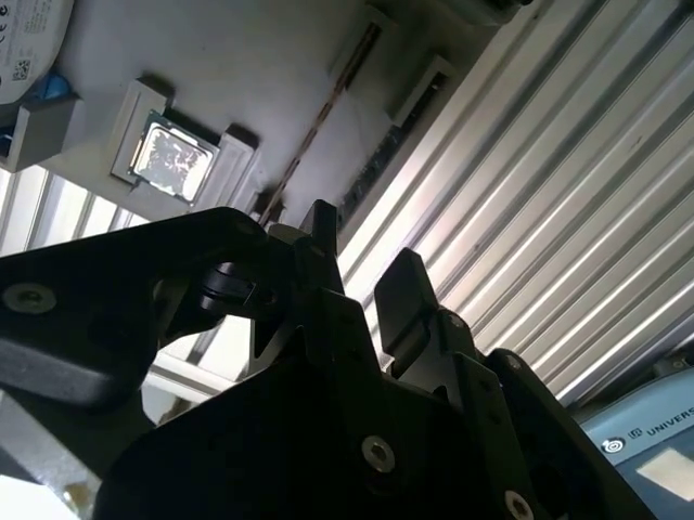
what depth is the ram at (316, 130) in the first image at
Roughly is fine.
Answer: approx. 0.22 m
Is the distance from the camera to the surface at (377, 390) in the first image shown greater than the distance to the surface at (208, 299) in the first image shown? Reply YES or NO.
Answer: NO
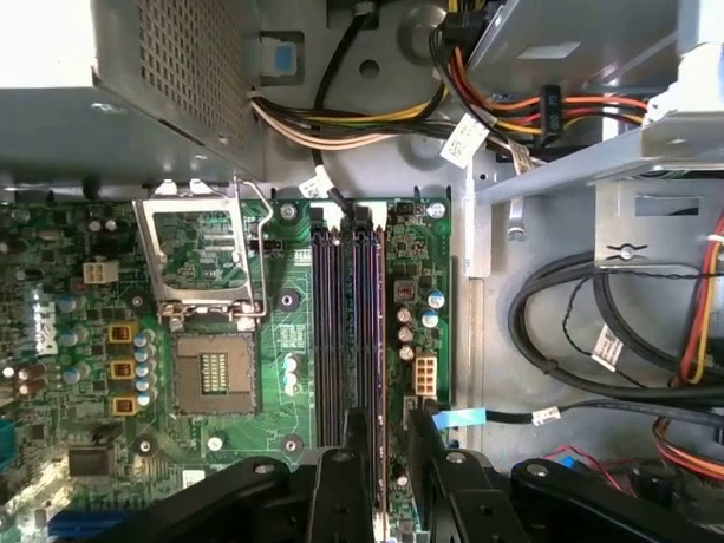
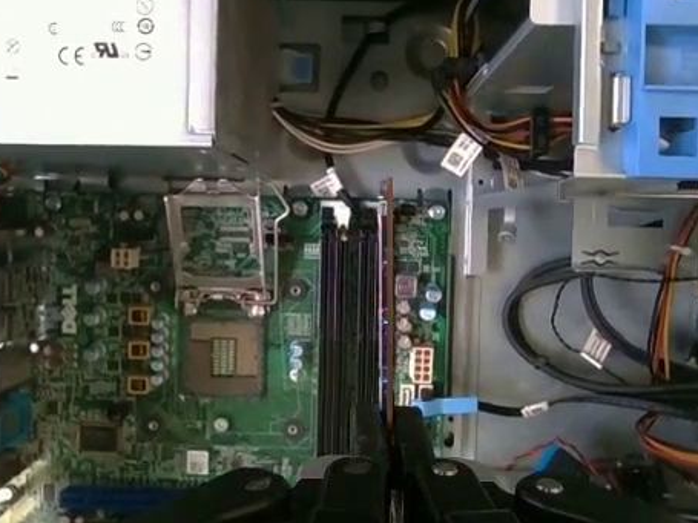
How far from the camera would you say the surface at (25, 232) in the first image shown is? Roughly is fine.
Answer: approx. 0.26 m
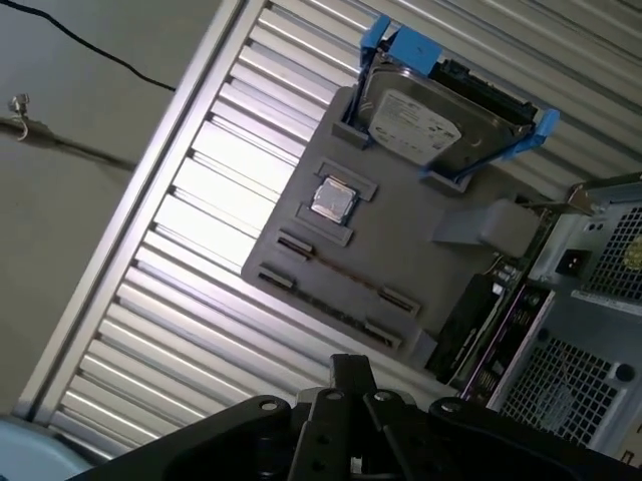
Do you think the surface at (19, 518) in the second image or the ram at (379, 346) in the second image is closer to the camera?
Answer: the ram at (379, 346) in the second image
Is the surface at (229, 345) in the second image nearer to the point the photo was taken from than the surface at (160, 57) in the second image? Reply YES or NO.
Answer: NO
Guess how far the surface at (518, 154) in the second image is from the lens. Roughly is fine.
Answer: approx. 0.19 m
